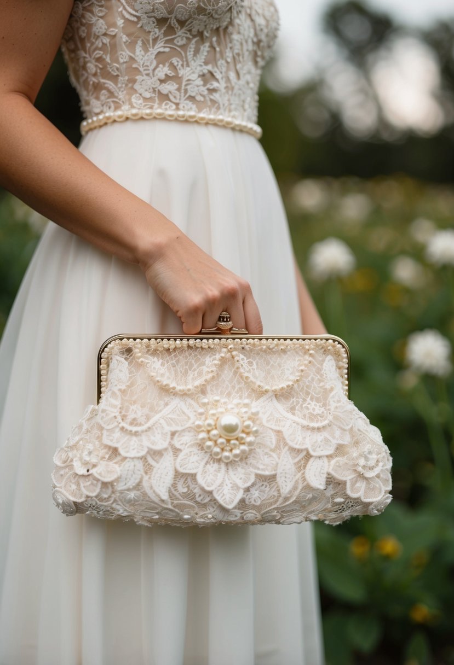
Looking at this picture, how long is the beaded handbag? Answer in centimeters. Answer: 24.4 cm
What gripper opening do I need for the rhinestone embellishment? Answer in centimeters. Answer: 5.2 cm
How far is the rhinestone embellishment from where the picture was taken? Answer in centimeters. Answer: 73.1 cm
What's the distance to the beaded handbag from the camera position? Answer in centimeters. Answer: 73.3 cm
